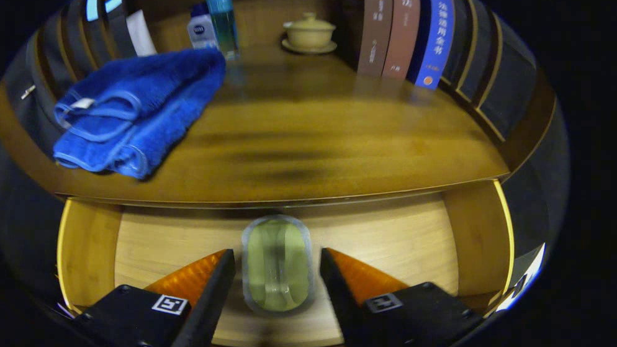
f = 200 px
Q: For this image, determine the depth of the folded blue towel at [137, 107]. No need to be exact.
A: 0.10 m
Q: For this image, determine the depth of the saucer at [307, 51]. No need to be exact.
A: 0.25 m
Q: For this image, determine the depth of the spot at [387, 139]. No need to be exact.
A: 0.16 m
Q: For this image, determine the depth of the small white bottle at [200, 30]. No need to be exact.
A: 0.21 m
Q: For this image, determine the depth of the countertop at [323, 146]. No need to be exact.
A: 0.15 m
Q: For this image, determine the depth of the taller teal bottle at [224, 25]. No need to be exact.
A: 0.20 m
